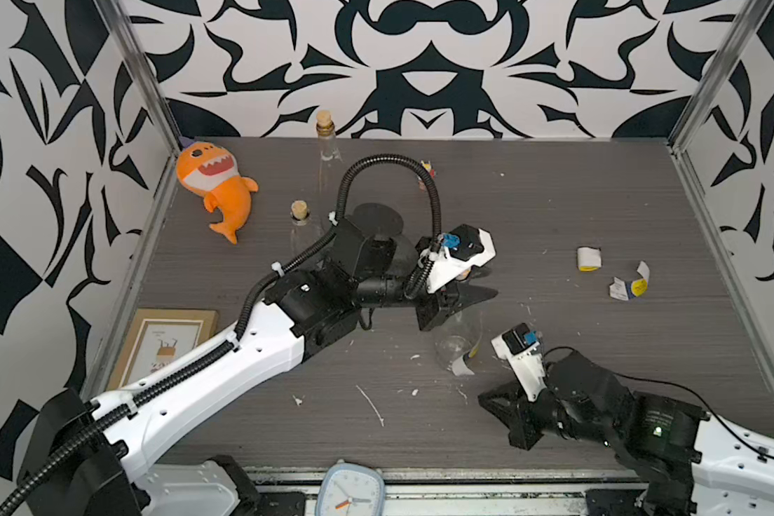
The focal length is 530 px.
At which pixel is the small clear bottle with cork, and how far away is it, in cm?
(300, 209), 76.5 cm
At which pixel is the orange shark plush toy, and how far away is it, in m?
(223, 190), 1.061 m
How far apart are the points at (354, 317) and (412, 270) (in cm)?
9.5
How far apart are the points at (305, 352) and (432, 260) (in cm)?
16.0
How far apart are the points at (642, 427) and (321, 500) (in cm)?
44.2
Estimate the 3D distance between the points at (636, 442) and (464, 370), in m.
0.269
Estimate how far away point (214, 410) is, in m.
0.478
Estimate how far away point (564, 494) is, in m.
0.789
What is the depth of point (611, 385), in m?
0.591
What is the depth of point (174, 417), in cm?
43.4
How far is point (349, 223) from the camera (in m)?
0.547
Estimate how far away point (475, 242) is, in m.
0.573
